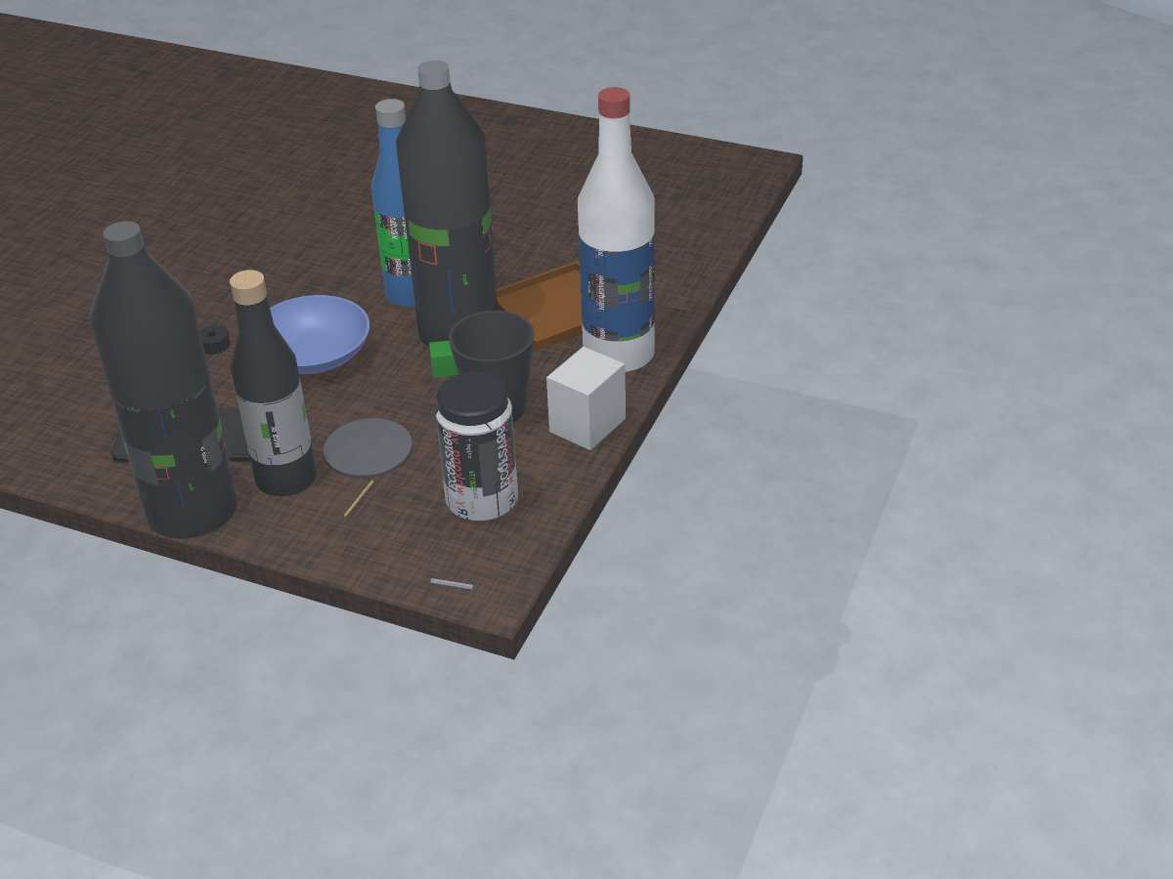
the bottle at (x=161, y=390)-to-cup at (x=496, y=344) depth gap ... 0.8ft
depth to the spot at (x=340, y=334) ... 5.7ft
relative depth the spot at (x=751, y=482) wrt the spot at (x=660, y=239) ... 2.1ft
the spot at (x=203, y=497) distance to camera ... 4.8ft
